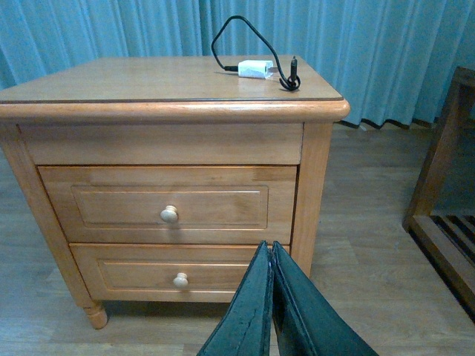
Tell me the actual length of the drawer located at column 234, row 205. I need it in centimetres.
36.5 cm.
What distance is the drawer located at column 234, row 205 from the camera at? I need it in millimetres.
440 mm.
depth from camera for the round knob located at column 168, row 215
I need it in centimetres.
42.7 cm.
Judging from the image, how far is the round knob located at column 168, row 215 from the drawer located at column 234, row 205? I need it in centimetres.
9.7 cm.
